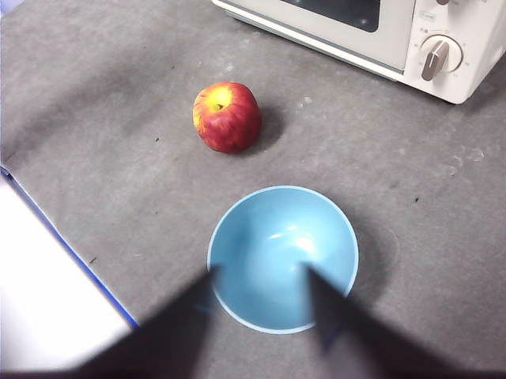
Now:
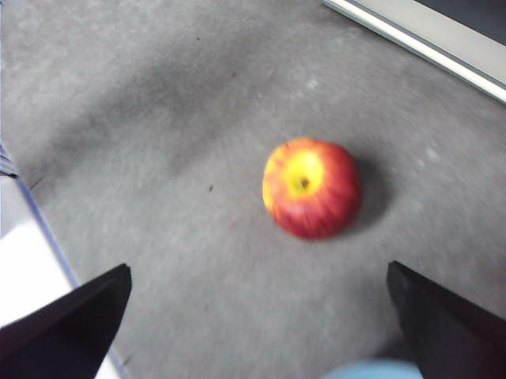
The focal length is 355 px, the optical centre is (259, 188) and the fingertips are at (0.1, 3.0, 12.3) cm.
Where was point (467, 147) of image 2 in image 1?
[328, 92]
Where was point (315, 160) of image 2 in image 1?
[226, 90]
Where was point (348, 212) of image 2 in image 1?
[249, 120]
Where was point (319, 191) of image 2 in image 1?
[229, 106]
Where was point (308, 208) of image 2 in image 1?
[222, 116]
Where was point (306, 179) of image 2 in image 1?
[221, 105]
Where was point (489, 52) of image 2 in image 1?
[341, 32]
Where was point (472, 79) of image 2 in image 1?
[329, 51]
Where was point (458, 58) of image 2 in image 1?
[319, 38]
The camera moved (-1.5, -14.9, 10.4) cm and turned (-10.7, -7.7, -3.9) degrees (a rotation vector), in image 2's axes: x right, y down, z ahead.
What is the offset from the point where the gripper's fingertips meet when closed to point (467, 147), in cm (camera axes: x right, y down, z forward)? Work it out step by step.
Match in image 1: (328, 92)
Lens distortion: small
Without the rotation = (328, 92) rotated by (10.7, 7.7, 3.9) degrees = (396, 18)
Disparity in y = 18 − 147 = -129 px
Pixels from centre = 18 − 188 = -170 px
Depth = (focal length × move down − pixels from centre × move ahead) ÷ disparity = (355 × (-14.9) − (-170) × 10.4) ÷ (-129) = (-5289.5 − (-1768)) ÷ (-129) = -3521.5 ÷ (-129) = 27.3 cm
Right of the camera = (x − centre x) × depth ÷ focal length = (467 − 259) × 27.3 ÷ 355 = 16.0 cm
Down from the camera = (y − centre y) × depth ÷ focal length = (147 − 188) × 27.3 ÷ 355 = -3.2 cm
From the fingertips = (right, down, depth) − fingertips = (16.0, -3.2, 27.3) − (0.1, 3.0, 12.3) = (15.9, -6.2, 15.0) cm
Between the fingers? no
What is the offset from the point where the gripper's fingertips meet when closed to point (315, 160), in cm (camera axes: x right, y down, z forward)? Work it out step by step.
Match in image 1: (226, 90)
Lens distortion: small
Without the rotation = (226, 90) rotated by (10.7, 7.7, 3.9) degrees = (283, 14)
Disparity in y = 14 − 160 = -146 px
Pixels from centre = 14 − 188 = -174 px
Depth = (focal length × move down − pixels from centre × move ahead) ÷ disparity = (355 × (-14.9) − (-174) × 10.4) ÷ (-146) = (-5289.5 − (-1809.6)) ÷ (-146) = -3479.9 ÷ (-146) = 23.8 cm
Right of the camera = (x − centre x) × depth ÷ focal length = (315 − 259) × 23.8 ÷ 355 = 3.8 cm
Down from the camera = (y − centre y) × depth ÷ focal length = (160 − 188) × 23.8 ÷ 355 = -1.9 cm
From the fingertips = (right, down, depth) − fingertips = (3.8, -1.9, 23.8) − (0.1, 3.0, 12.3) = (3.7, -4.9, 11.5) cm
Between the fingers? no
